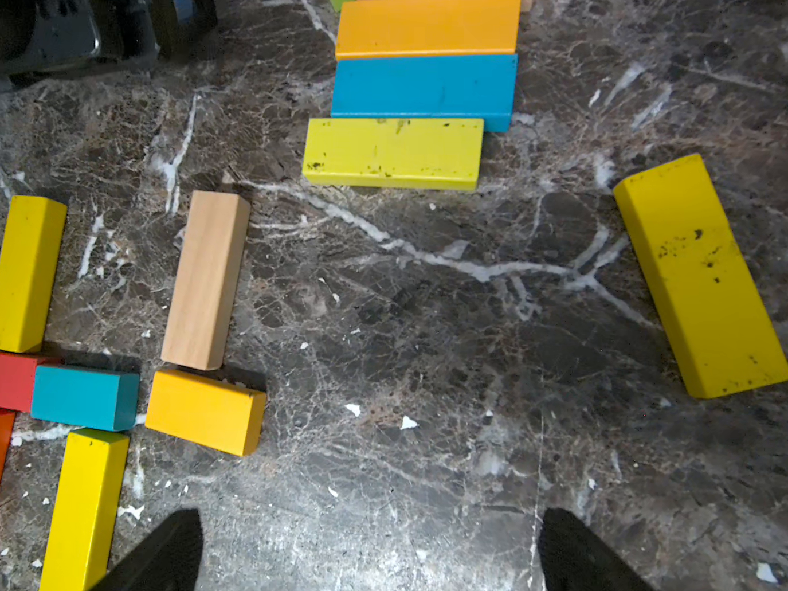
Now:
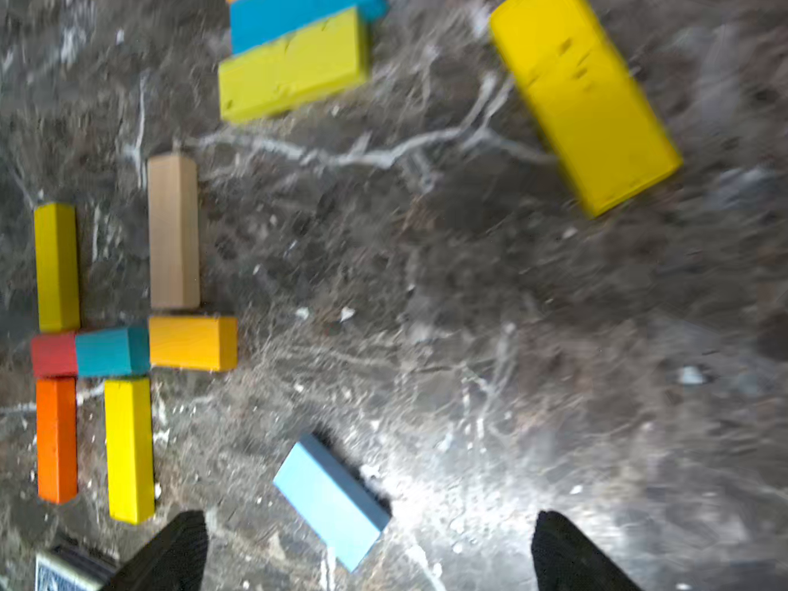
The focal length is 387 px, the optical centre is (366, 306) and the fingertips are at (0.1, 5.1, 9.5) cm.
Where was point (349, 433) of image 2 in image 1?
[387, 559]
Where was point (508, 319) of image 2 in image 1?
[591, 473]
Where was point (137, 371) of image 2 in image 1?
[117, 427]
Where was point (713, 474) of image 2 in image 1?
out of view
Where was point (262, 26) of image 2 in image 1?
[373, 97]
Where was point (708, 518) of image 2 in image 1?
out of view
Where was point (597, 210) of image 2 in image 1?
[709, 396]
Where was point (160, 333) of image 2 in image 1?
[170, 394]
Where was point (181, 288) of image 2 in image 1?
[208, 345]
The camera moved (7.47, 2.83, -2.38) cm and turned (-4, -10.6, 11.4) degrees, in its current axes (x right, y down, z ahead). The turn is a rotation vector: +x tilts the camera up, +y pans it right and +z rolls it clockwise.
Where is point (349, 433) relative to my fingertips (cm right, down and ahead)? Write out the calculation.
In image 1: (387, 559)
Lens distortion: small
With the camera's turn undone = (387, 559) rotated by (4, 10.6, -11.4) degrees = (505, 515)
Parallax in x = 505 - 349 = 156 px
Pixels from centre = 505 - 366 = 139 px
Depth = (focal length * move right - pixels from centre * move ahead) / parallax = (387 * 7.47 - 139 * (-2.38)) / 156 = (2890.89 - (-330.82)) / 156 = 3221.71 / 156 = 20.7 cm
Right of the camera ≈ -0.9 cm
Down from the camera ≈ 6.3 cm
Offset = (right, down, depth) - fingertips = (-0.9, 6.3, 20.7) - (0.1, 5.1, 9.5) = (-1.0, 1.2, 11.2) cm
Is that point where the fingertips would close? no
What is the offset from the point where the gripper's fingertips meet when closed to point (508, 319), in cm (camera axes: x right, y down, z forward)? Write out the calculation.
In image 1: (591, 473)
Lens distortion: small
With the camera's turn undone = (591, 473) rotated by (4, 10.6, -11.4) degrees = (723, 403)
Parallax in x = 723 - 508 = 215 px
Pixels from centre = 723 - 366 = 357 px
Depth = (focal length * move right - pixels from centre * move ahead) / parallax = (387 * 7.47 - 357 * (-2.38)) / 215 = (2890.89 - (-849.66)) / 215 = 3740.55 / 215 = 17.4 cm
Right of the camera = (x - centre x) * depth / focal length = (508 - 366) * 17.4 / 387 = 6.4 cm
Down from the camera = (y - centre y) * depth / focal length = (319 - 306) * 17.4 / 387 = 0.6 cm
Offset = (right, down, depth) - fingertips = (6.4, 0.6, 17.4) - (0.1, 5.1, 9.5) = (6.3, -4.5, 7.9) cm
Is that point where the fingertips would close? no
